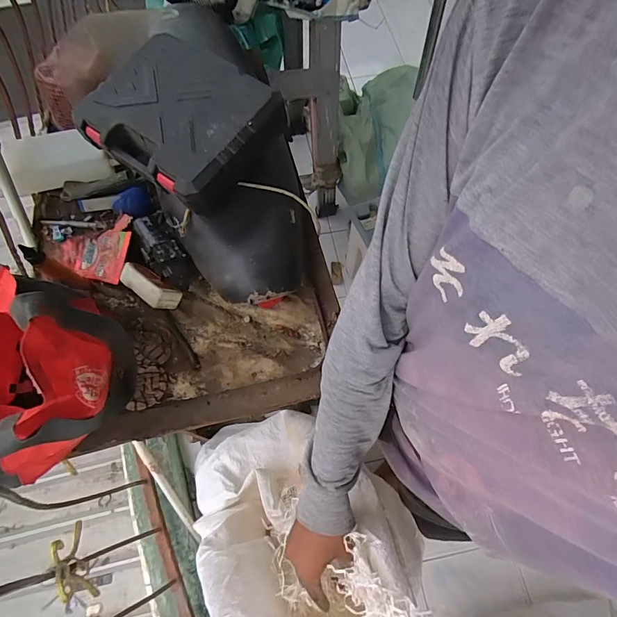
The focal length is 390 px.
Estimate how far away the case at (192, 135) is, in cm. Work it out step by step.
Endpoints: (108, 77), (249, 172)
Physical size ~ 28.9 cm
Size in the image = sqrt((249 - 108)**2 + (172 - 77)**2) = 170 px
Distance from the camera = focal length * physical size / size in the image = 390 * 28.9 / 170 = 66.3 cm
